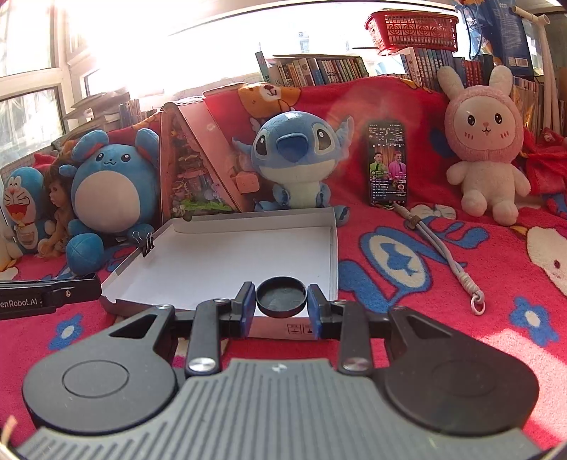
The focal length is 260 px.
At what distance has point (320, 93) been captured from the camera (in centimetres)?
47.2

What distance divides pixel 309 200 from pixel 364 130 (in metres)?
0.186

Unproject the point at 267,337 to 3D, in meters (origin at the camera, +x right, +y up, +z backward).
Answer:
(-0.012, -0.109, -0.241)

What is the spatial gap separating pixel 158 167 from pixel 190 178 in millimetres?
63

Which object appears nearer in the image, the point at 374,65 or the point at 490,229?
the point at 490,229

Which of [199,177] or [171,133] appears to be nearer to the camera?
[171,133]

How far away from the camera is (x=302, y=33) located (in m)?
0.560

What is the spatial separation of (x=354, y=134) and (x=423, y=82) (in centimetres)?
20.1

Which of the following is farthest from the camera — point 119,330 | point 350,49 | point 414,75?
point 350,49

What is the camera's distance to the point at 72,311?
0.294 m

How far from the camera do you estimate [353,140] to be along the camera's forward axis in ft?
1.562

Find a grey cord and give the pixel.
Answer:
(452, 263)

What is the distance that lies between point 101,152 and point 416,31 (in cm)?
69.5

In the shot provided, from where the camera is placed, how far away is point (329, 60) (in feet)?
1.581

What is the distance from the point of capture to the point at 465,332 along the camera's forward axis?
19.8cm

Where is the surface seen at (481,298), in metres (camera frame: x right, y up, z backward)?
(0.221, -0.081, -0.219)

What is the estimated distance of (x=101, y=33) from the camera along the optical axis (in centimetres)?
56.2

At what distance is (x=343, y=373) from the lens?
5.4 centimetres
